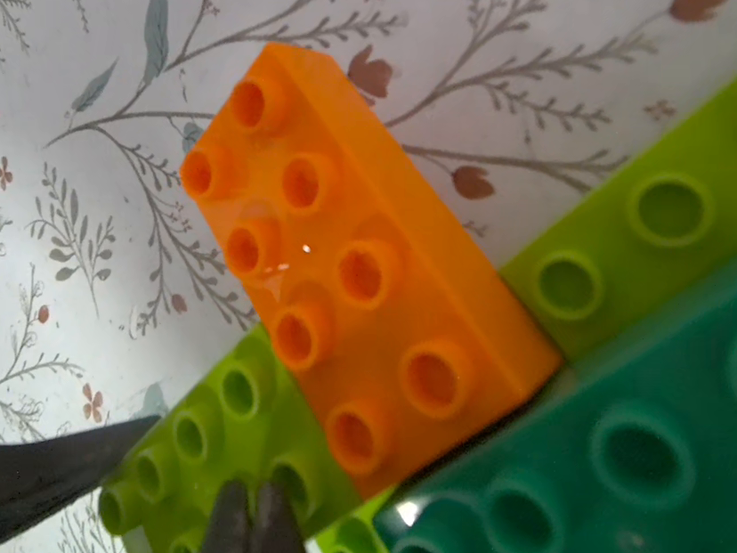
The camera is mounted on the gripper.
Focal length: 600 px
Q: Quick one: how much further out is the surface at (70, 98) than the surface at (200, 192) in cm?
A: Around 9.1 centimeters deeper.
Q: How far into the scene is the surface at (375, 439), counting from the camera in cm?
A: 8.7 centimeters.
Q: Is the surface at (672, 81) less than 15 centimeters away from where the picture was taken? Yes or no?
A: Yes.
